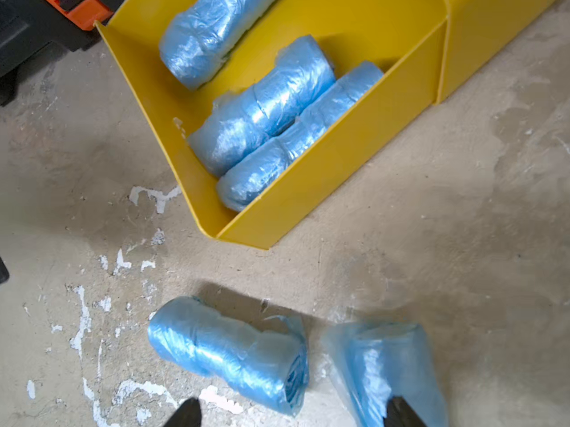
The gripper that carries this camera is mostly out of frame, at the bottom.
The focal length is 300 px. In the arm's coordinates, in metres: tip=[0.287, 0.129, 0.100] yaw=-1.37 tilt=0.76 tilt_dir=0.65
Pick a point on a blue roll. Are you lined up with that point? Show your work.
Blue roll: pixel (211, 344)
Going straight down, the gripper lands at: (339, 376)
Error right in the image ≈ -0.074 m
Error up in the image ≈ 0.012 m
Image right, in the arm's axes = (cos(yaw), sin(yaw)) = (cos(-1.37), sin(-1.37)) = (0.199, -0.980)
Image up, in the arm's axes = (-sin(yaw), cos(yaw)) = (0.980, 0.199)
Move = error right × image right + error up × image up = -0.074 × (0.199, -0.980) + 0.012 × (0.980, 0.199) = (-0.003, 0.075) m
New position = tip + move = (0.287, 0.129) + (-0.003, 0.075) = (0.284, 0.204) m
Distance to move = √((-0.003)² + 0.075²) = 0.075 m
Lined up (within 0.02 m)? 0.075 ≥ 0.02, so no
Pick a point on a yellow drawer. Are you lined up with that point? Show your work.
Yellow drawer: pixel (427, 37)
Going straight down, the gripper lands at: (339, 376)
Error right in the image ≈ 0.049 m
Error up in the image ≈ 0.132 m
Image right, in the arm's axes = (cos(yaw), sin(yaw)) = (cos(-1.37), sin(-1.37)) = (0.199, -0.980)
Image up, in the arm's axes = (-sin(yaw), cos(yaw)) = (0.980, 0.199)
Move = error right × image right + error up × image up = 0.049 × (0.199, -0.980) + 0.132 × (0.980, 0.199) = (0.139, -0.022) m
New position = tip + move = (0.287, 0.129) + (0.139, -0.022) = (0.426, 0.107) m
Distance to move = √(0.139² + (-0.022)²) = 0.141 m
Lined up (within 0.02 m)? 0.141 ≥ 0.02, so no
